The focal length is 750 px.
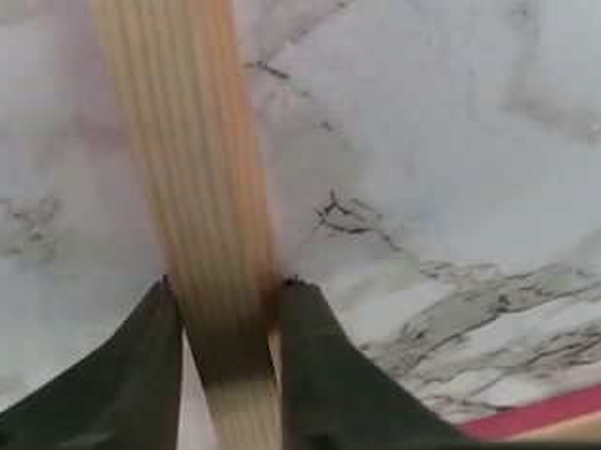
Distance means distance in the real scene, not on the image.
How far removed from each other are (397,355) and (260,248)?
0.053 meters

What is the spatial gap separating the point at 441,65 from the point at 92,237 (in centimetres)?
7.3

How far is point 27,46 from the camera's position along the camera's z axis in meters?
0.118

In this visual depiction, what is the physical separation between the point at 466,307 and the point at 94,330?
0.274ft

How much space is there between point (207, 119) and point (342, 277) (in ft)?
0.169

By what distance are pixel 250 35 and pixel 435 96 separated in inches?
1.50

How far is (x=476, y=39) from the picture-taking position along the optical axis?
0.137m

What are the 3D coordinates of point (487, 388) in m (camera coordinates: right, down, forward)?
(0.047, 0.041, 0.192)

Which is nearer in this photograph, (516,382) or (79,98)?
(79,98)

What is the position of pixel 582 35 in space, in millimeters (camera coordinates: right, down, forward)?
(53, -36, 142)

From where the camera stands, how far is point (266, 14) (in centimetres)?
12.5

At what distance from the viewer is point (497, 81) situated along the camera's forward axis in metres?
0.143

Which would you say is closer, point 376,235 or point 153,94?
point 153,94

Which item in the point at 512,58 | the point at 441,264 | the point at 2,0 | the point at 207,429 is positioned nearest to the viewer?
the point at 207,429

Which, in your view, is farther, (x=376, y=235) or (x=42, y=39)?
(x=376, y=235)

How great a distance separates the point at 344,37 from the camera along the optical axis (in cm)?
13.1

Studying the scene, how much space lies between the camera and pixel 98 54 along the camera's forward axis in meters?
0.122

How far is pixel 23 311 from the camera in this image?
147mm

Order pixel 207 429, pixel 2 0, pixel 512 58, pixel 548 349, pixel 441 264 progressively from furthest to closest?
pixel 548 349
pixel 441 264
pixel 512 58
pixel 2 0
pixel 207 429

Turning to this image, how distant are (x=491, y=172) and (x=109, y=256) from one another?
0.079 m

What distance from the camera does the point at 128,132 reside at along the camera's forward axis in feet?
0.410

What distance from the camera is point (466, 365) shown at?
186mm

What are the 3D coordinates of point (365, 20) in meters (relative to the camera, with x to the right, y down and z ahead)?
(0.011, -0.036, 0.130)
